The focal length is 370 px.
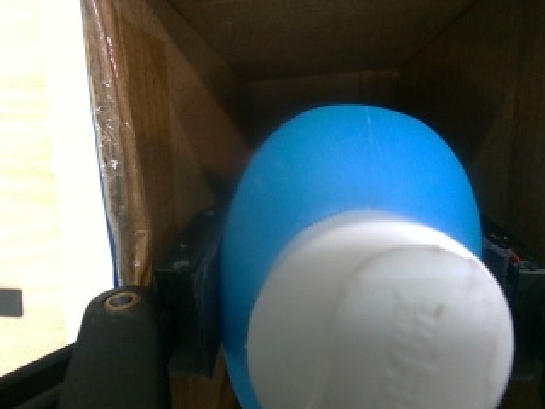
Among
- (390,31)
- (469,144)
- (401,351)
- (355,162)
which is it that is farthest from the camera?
(390,31)

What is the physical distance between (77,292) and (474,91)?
264mm

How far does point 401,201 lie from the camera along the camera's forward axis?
0.071m

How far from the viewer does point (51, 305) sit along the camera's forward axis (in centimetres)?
26.6

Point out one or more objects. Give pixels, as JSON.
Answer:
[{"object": "white cap", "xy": [356, 256]}]

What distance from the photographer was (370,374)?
5.3cm

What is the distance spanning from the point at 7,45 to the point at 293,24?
0.228 metres

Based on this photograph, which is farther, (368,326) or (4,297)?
(4,297)

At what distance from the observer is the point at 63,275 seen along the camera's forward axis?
261mm

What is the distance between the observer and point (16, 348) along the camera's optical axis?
27.3cm

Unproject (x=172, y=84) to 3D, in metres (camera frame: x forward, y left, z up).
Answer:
(0.083, 0.022, 0.026)

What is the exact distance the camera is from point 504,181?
81 mm

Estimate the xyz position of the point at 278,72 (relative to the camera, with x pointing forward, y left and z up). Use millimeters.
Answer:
(198, -4, 71)

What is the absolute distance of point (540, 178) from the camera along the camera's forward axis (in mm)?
68

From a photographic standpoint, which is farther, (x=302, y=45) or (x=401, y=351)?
(x=302, y=45)

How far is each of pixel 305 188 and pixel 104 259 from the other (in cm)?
20.8

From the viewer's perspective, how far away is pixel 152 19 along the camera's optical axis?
73 mm

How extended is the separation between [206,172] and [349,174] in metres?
0.050
